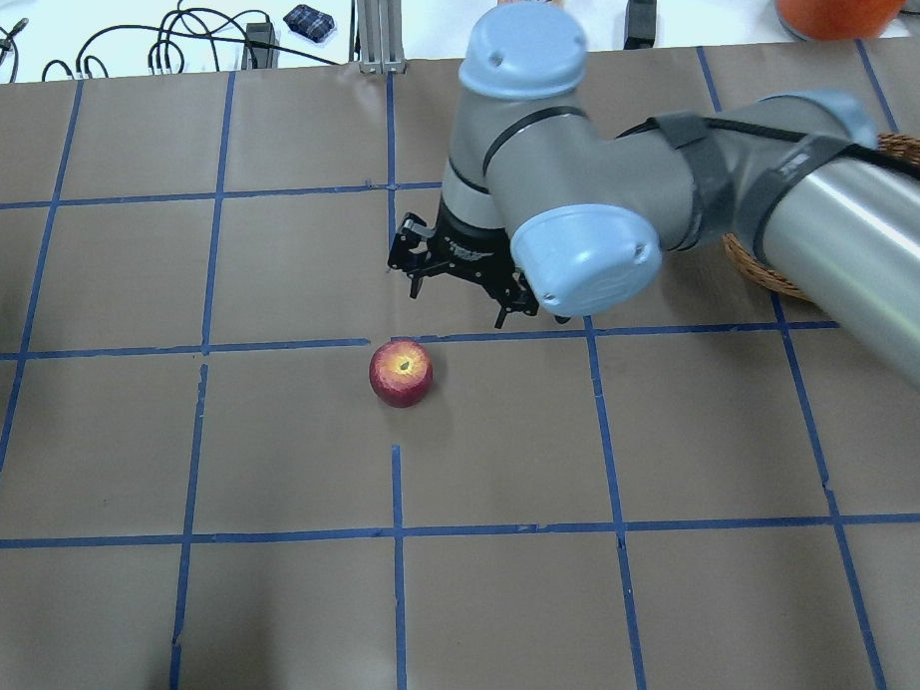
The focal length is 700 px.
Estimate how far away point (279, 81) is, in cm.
108.0
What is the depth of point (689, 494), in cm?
78.2
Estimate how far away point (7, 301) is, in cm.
94.2
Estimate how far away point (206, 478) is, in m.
0.83
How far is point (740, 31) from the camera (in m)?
1.17
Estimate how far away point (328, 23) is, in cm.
120.7
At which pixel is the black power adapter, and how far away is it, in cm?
(252, 57), 116.0 cm
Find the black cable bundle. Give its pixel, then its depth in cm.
(208, 26), 121.9 cm
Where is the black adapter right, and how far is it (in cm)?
(640, 32), 115.2 cm
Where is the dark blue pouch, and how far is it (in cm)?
(317, 26), 120.4 cm
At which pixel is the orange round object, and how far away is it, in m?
(837, 17), 1.093 m
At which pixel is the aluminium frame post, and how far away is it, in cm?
(379, 15), 97.2 cm
